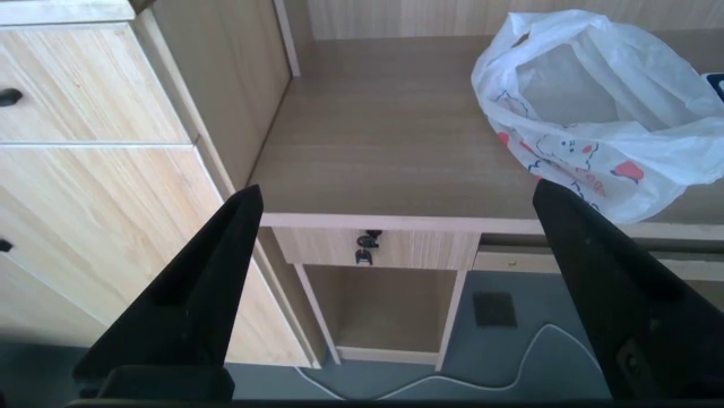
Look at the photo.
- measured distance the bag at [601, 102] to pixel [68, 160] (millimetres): 690
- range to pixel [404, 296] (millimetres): 938
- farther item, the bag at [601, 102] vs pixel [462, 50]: pixel [462, 50]
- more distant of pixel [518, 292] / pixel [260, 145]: pixel [518, 292]
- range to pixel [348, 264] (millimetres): 544
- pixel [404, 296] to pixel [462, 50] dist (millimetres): 581
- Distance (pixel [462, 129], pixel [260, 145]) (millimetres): 288
